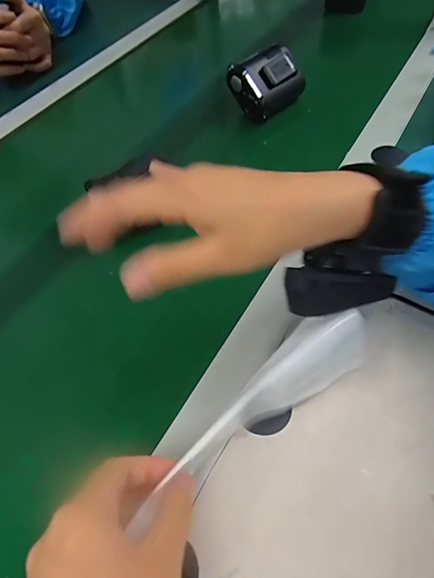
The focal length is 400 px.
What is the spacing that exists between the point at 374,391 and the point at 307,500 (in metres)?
0.083

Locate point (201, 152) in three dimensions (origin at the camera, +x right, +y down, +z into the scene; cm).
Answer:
(-4.4, -37.9, 110.3)

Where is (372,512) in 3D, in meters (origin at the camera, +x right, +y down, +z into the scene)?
(0.091, 0.130, 0.235)

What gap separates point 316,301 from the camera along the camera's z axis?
23.1 centimetres

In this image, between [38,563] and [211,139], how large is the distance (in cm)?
102.7

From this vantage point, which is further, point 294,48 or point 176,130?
point 176,130

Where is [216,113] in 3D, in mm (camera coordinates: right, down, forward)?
(-2, -434, 983)

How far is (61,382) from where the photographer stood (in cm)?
56.5

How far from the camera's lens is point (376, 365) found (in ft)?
0.926

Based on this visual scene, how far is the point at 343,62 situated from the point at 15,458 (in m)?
0.880

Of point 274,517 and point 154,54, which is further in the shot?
point 154,54

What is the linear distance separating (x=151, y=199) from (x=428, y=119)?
407 mm

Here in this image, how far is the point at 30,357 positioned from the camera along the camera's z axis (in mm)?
562

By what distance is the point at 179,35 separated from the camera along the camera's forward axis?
0.856m

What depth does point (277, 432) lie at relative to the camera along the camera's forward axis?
266 mm

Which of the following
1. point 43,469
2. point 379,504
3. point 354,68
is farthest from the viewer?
point 354,68

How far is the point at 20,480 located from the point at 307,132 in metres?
0.934

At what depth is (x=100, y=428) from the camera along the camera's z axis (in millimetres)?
561

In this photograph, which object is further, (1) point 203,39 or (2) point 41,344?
(1) point 203,39

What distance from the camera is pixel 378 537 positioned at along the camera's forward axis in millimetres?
228

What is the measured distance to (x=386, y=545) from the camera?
22.4 centimetres

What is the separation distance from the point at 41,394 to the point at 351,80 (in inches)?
32.37

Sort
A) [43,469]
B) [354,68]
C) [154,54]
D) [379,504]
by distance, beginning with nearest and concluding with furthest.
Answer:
[379,504] → [43,469] → [354,68] → [154,54]
